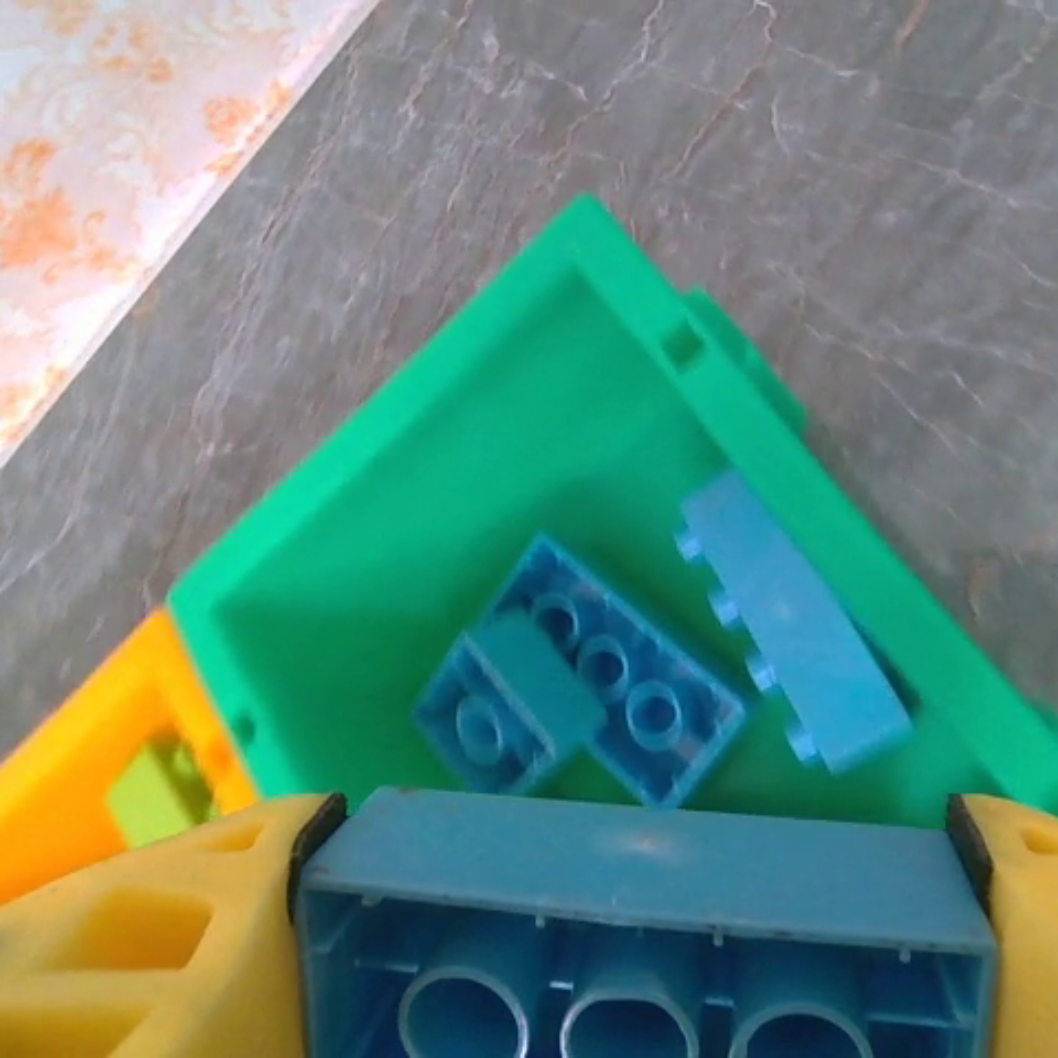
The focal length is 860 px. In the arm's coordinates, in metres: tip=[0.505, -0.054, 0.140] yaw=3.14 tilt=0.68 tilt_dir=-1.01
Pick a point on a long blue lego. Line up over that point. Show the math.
Long blue lego: pixel (642, 880)
Going straight down, the gripper lands at: (654, 845)
Offset right in the picture ≈ 0.006 m
Offset up in the picture ≈ 0.002 m
Picture right, in the arm's axes = (cos(yaw), sin(yaw)) = (cos(3.14), sin(3.14)) = (-1.000, 0.002)
Picture up, in the arm's axes = (-sin(yaw), cos(yaw)) = (-0.002, -1.000)
Move = offset right · picture right + offset up · picture up = 0.006 · (-1.000, 0.002) + 0.002 · (-0.002, -1.000) = (-0.006, -0.002) m
New position = tip + move = (0.505, -0.054) + (-0.006, -0.002) = (0.499, -0.056) m
Distance to move = √((-0.006)² + (-0.002)²) = 0.006 m
Lined up before moving (within 0.02 m)? 0.006 < 0.02, so yes
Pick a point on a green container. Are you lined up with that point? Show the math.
Green container: pixel (430, 474)
Going straight down, the gripper lands at: (654, 845)
Offset right in the picture ≈ -0.070 m
Offset up in the picture ≈ 0.053 m
Picture right, in the arm's axes = (cos(yaw), sin(yaw)) = (cos(3.14), sin(3.14)) = (-1.000, 0.002)
Picture up, in the arm's axes = (-sin(yaw), cos(yaw)) = (-0.002, -1.000)
Move = offset right · picture right + offset up · picture up = -0.070 · (-1.000, 0.002) + 0.053 · (-0.002, -1.000) = (0.070, -0.053) m
New position = tip + move = (0.505, -0.054) + (0.070, -0.053) = (0.575, -0.107) m
Distance to move = √(0.070² + (-0.053)²) = 0.088 m
Lined up (within 0.02 m)? 0.088 ≥ 0.02, so no
